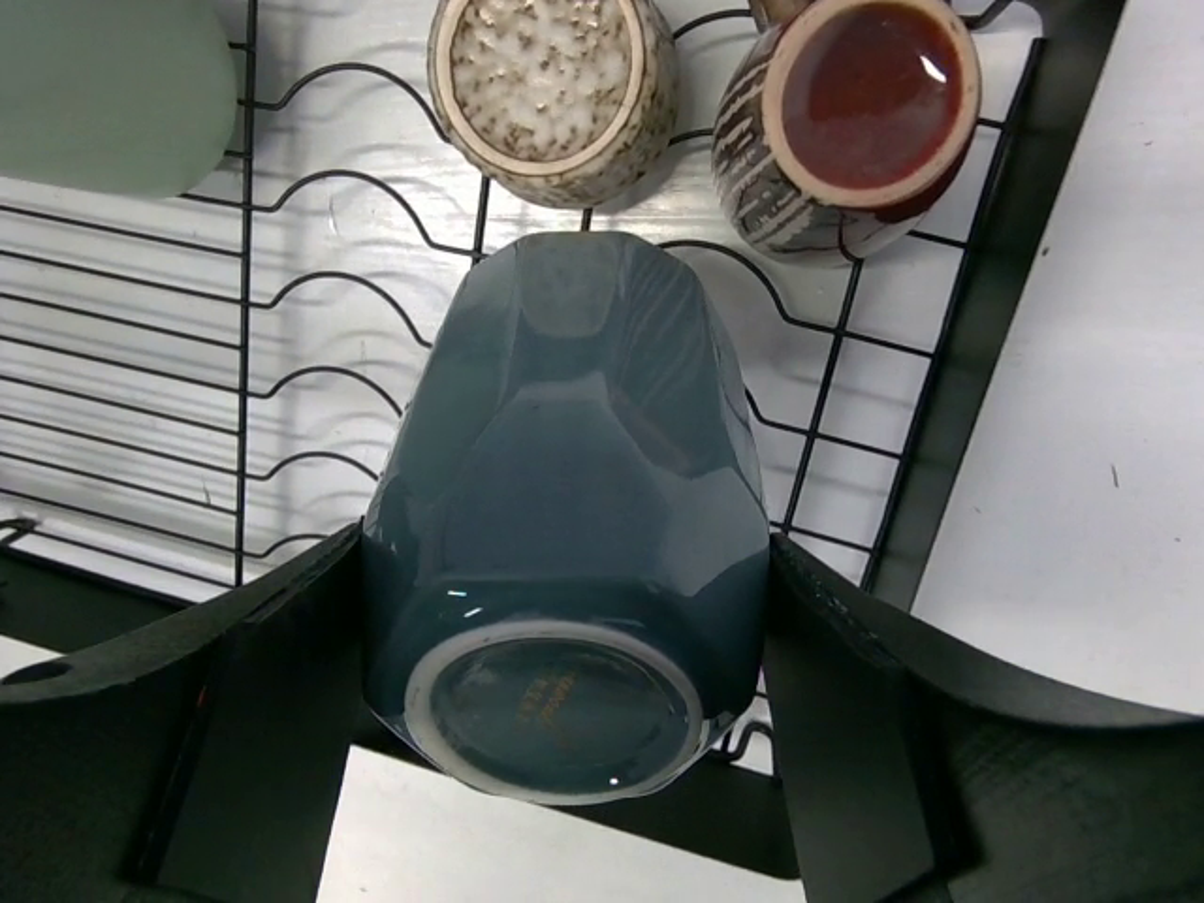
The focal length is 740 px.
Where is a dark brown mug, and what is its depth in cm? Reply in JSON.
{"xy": [847, 117], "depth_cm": 14.6}
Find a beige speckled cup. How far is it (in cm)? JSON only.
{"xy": [554, 93], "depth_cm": 19.8}
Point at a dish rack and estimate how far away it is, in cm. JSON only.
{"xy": [211, 348], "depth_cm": 29.8}
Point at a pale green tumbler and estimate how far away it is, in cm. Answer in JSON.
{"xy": [119, 89], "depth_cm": 20.6}
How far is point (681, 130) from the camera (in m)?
0.248
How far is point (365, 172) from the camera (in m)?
0.277
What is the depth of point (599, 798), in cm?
12.4
